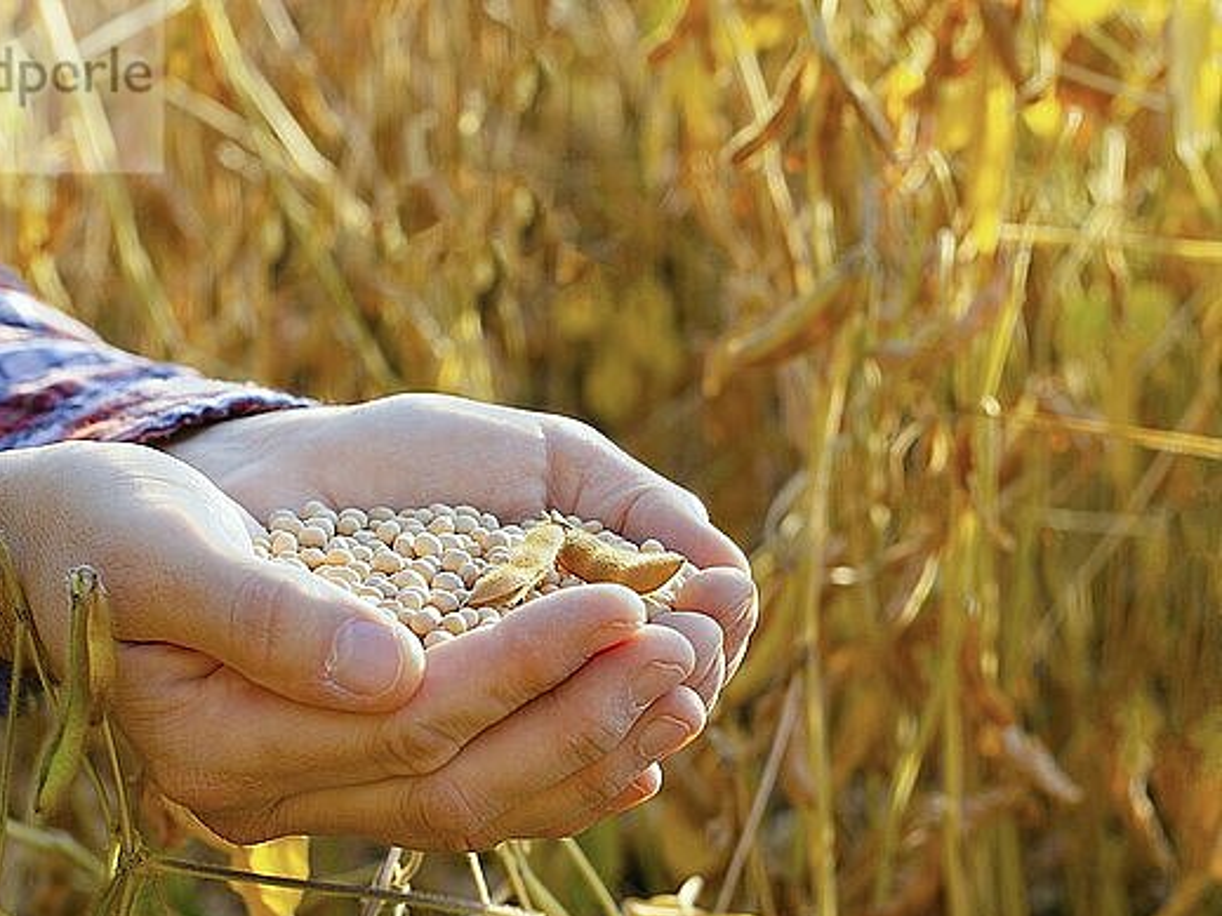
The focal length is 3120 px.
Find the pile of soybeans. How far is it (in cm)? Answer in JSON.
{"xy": [465, 559], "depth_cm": 76.3}
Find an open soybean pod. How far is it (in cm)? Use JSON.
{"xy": [74, 707], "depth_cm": 64.9}
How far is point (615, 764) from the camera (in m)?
0.693
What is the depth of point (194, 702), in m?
0.682
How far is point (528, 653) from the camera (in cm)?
67.2
